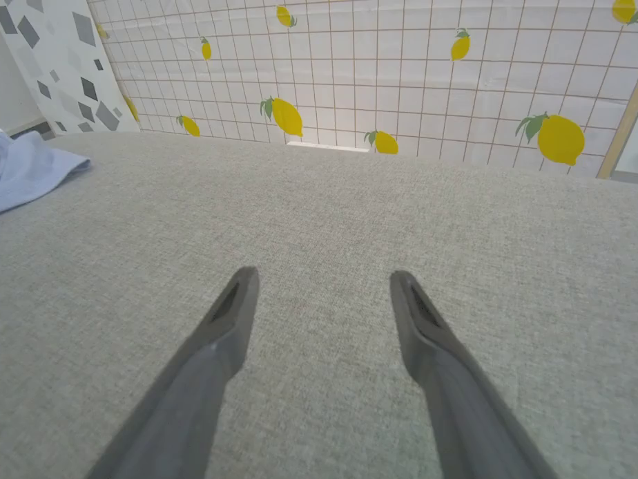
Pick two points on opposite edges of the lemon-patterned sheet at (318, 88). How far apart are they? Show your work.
True span: about 124.5 cm
Edge pixels: (123, 88), (633, 88)
Span in pixels = 633 - 123 = 510 px
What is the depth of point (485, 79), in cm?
63.3
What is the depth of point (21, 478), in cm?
10.6
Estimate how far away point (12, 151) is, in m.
0.268
